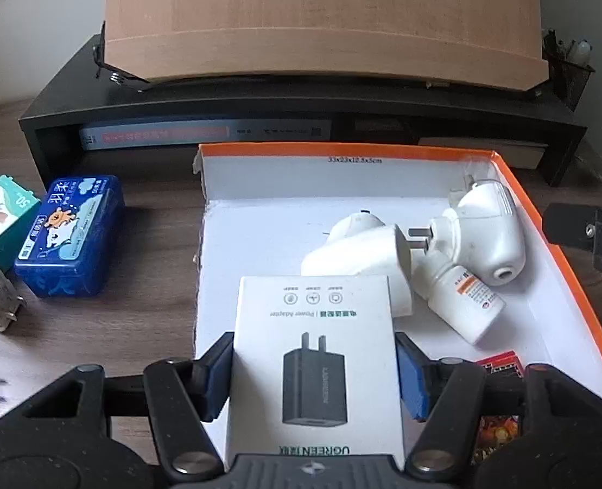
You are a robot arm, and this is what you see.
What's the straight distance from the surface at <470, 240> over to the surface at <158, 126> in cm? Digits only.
27.2
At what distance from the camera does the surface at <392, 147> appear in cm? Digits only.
28.4
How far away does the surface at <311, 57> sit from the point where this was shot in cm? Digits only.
27.5
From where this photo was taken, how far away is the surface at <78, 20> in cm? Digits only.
37.9
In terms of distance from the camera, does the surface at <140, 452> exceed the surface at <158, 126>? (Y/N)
N.
